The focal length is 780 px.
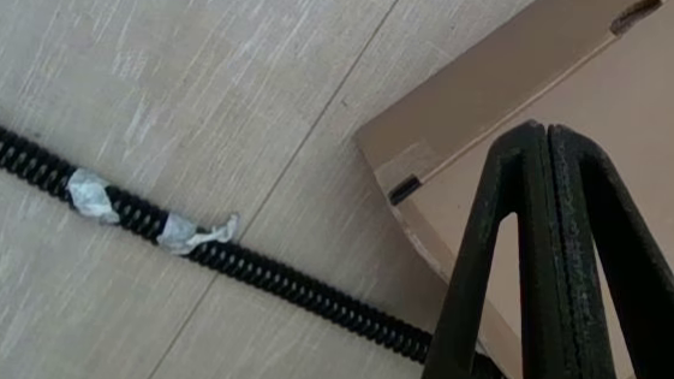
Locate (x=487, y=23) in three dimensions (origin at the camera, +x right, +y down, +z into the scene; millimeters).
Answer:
(95, -105, 486)

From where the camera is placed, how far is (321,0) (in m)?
0.474

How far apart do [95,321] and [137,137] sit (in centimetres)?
12.3

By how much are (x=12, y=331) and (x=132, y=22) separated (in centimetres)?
20.6

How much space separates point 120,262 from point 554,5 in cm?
30.9

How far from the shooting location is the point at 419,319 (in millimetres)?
551

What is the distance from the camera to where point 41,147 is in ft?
1.598

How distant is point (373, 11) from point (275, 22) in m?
0.058

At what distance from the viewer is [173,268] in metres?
0.518

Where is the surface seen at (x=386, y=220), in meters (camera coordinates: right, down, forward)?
(0.034, 0.021, 0.526)

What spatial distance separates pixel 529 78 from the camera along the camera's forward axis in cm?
39.8

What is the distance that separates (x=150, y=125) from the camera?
19.27 inches

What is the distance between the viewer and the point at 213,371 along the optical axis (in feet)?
1.790

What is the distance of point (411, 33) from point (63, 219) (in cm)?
23.7

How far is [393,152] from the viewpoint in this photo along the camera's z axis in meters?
0.442

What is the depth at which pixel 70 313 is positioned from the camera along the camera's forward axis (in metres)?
0.521

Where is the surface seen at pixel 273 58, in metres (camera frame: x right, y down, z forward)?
(-0.036, -0.079, 0.483)
